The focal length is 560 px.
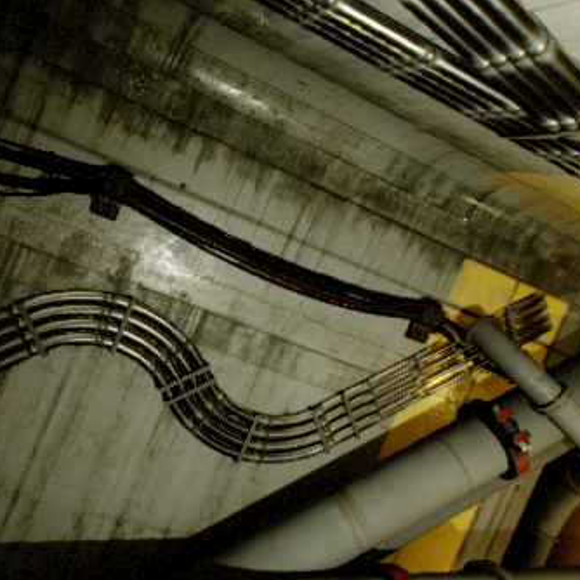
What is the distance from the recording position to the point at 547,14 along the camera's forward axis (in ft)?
7.48

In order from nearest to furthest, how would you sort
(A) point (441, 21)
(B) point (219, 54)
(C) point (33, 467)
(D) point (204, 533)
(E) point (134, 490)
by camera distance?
(A) point (441, 21) < (B) point (219, 54) < (C) point (33, 467) < (E) point (134, 490) < (D) point (204, 533)

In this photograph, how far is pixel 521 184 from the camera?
4.99 m

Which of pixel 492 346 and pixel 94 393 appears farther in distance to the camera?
pixel 492 346

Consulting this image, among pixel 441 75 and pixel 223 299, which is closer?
pixel 441 75

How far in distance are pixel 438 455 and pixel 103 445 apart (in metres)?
2.71

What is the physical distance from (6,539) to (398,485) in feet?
10.3

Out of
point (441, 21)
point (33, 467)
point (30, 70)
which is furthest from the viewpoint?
point (33, 467)

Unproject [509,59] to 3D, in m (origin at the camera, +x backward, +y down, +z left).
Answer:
(-2.50, -1.00, -0.92)

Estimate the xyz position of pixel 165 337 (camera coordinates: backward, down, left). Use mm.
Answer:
(-4358, 366, 998)

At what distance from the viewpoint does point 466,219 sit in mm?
5317

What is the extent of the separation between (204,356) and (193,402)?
14.6 inches

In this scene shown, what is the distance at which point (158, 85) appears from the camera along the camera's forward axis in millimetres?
3915

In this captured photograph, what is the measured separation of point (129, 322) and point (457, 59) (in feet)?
9.30

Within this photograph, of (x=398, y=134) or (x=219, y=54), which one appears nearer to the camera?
(x=219, y=54)

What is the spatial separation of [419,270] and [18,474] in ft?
12.4

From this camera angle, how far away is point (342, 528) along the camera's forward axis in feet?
15.4

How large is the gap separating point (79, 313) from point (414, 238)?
295 cm

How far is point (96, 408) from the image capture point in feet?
14.3

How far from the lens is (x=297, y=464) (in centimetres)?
524

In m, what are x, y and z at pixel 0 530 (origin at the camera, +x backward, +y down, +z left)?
(-4.28, 1.88, 2.28)

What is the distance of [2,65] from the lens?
11.3ft

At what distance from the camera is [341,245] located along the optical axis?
4.88 m
